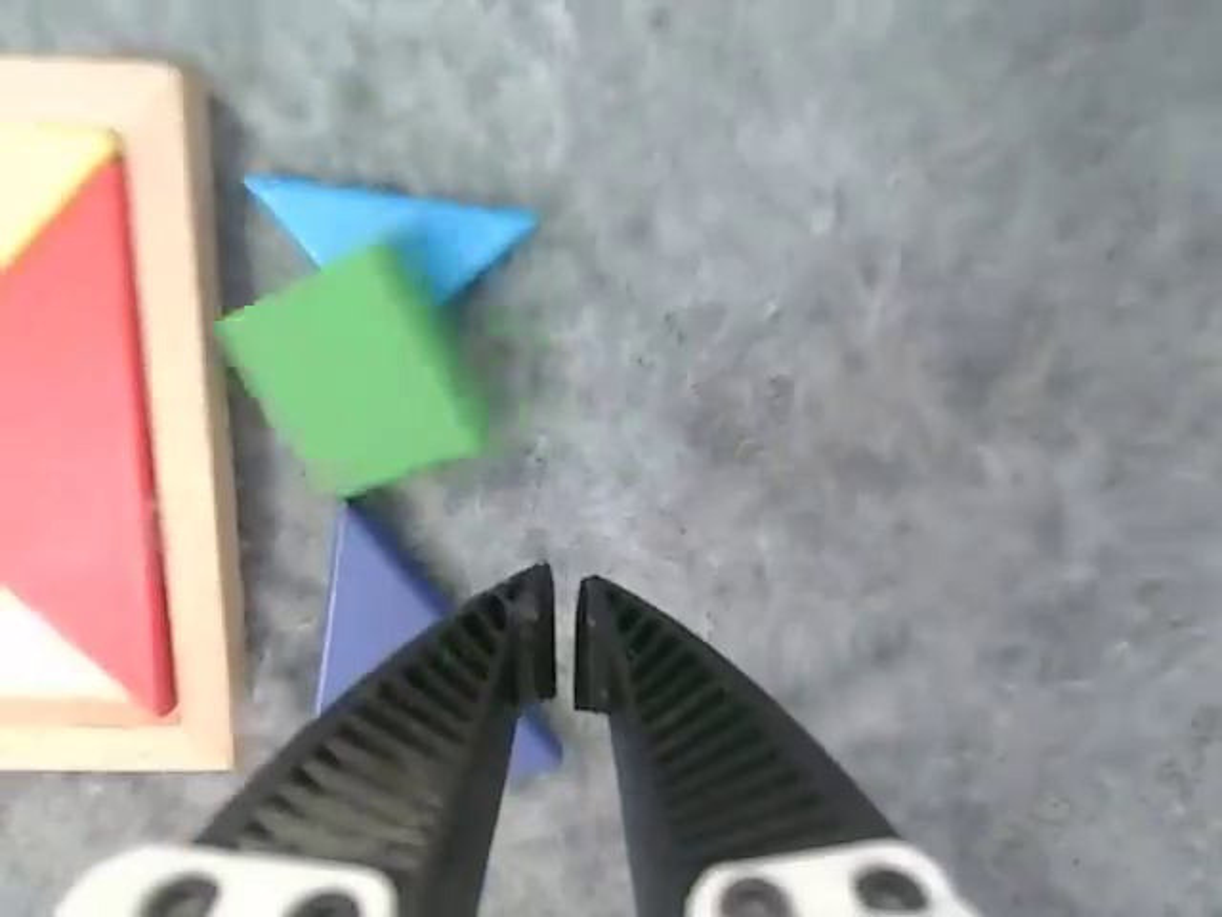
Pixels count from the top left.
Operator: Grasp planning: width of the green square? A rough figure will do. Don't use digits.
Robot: three centimetres
